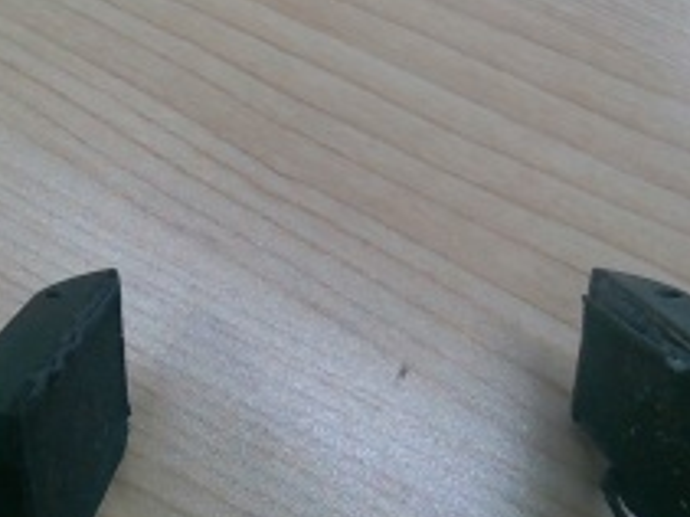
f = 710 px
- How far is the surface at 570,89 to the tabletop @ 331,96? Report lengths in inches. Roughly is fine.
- about 2 in
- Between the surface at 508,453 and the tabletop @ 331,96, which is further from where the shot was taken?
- the tabletop @ 331,96
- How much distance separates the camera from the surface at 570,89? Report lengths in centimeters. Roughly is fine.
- about 14 cm
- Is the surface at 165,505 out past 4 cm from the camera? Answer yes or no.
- yes
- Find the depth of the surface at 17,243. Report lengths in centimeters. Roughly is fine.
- about 12 cm
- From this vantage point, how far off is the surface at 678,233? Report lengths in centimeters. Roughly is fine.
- about 13 cm
